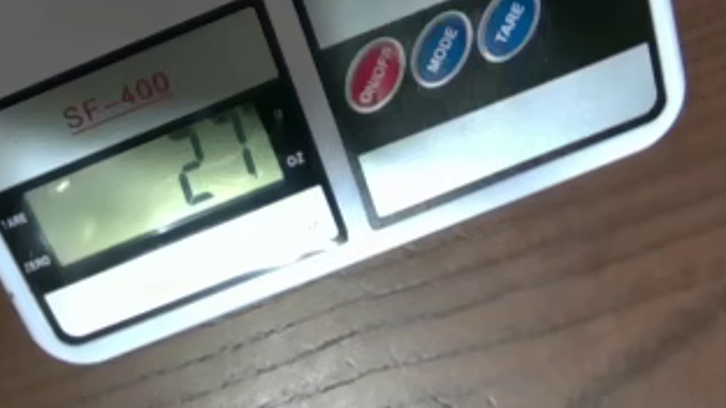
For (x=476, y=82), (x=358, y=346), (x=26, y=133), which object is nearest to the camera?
(x=26, y=133)

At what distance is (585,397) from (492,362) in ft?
0.087

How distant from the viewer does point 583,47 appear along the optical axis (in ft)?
0.543

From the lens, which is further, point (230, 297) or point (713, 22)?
point (713, 22)

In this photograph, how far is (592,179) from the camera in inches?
7.55

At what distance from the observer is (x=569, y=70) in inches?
6.55

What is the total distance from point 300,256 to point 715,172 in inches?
4.09

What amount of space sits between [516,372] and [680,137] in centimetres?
6.8

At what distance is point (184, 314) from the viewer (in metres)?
0.162

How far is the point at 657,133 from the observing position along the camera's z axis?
176 millimetres

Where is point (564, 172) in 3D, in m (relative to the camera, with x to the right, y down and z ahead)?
(0.043, -0.007, 0.174)

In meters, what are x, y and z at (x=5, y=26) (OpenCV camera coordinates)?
(-0.069, -0.034, 0.136)

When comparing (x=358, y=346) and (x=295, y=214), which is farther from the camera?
(x=358, y=346)

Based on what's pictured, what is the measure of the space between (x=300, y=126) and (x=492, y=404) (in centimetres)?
9.1

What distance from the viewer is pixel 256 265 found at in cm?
16.3

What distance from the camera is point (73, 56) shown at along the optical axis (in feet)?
0.461

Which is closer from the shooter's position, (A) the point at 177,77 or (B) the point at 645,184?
(A) the point at 177,77

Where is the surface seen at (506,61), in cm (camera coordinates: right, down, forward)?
(2.8, -2.9, 16.3)

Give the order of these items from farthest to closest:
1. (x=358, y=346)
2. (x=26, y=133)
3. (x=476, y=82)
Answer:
1. (x=358, y=346)
2. (x=476, y=82)
3. (x=26, y=133)

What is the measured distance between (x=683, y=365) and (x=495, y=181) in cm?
7.8

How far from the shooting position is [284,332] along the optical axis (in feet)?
0.604

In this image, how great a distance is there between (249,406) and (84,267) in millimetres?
58

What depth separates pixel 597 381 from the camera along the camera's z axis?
0.665 feet
